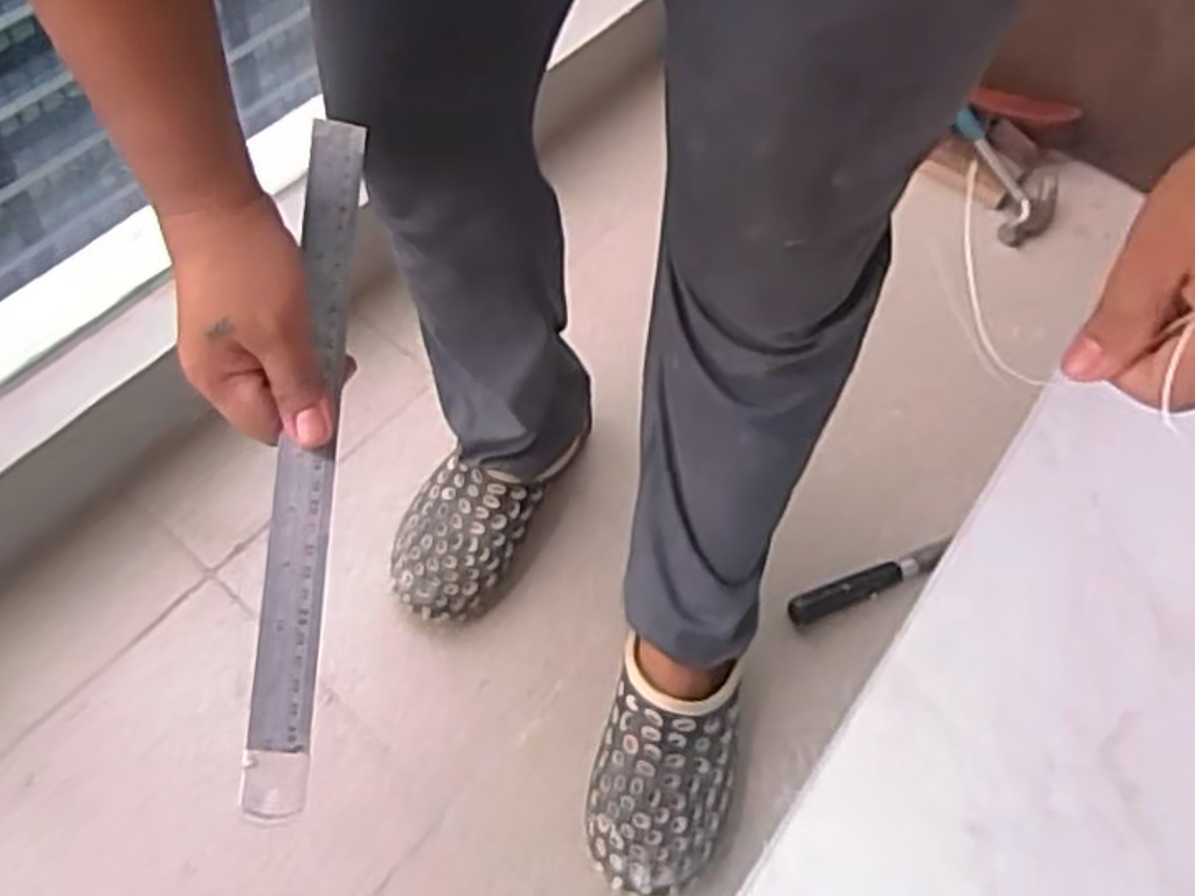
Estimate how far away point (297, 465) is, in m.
0.48
